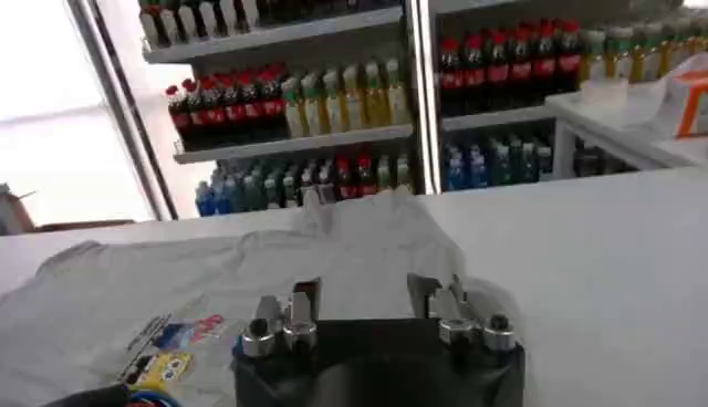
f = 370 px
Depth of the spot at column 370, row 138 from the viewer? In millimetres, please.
~1248 mm
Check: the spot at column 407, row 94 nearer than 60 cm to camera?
No
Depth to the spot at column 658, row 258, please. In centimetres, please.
~34.6 cm
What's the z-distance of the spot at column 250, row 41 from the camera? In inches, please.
~46.6 in
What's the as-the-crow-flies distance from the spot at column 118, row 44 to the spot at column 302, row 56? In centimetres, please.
~107.7 cm
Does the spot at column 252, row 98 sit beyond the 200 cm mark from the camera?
No
